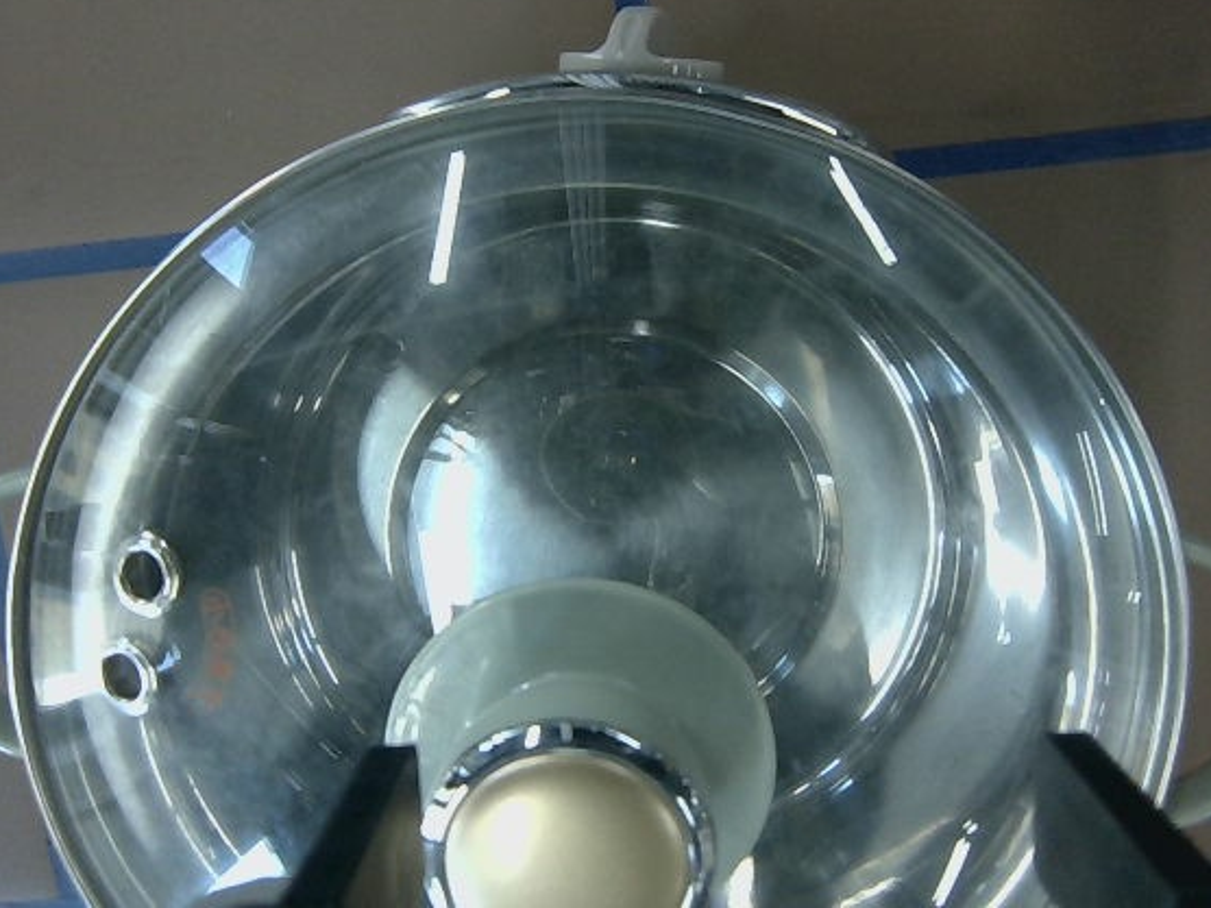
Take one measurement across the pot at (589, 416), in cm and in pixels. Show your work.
Real size ≈ 21.7 cm
Edges: (38, 459), (1155, 459)
Apparent size = 1155 - 38 = 1117 px
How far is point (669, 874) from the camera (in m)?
0.147
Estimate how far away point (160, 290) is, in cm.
19.2
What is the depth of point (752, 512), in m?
0.258
